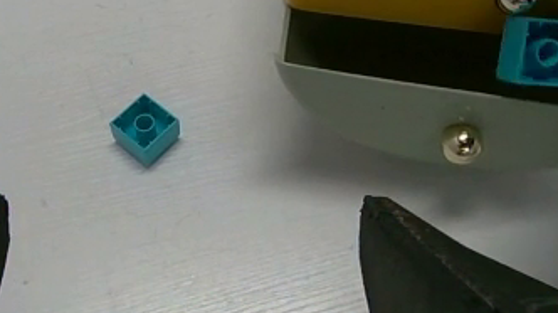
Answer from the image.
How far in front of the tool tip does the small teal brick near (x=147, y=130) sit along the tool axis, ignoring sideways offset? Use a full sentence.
Measured along the approach axis, the fingertips are short of the small teal brick near (x=147, y=130) by 18.5 cm.
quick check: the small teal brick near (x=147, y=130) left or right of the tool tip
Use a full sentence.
The small teal brick near (x=147, y=130) lies to the gripper's left.
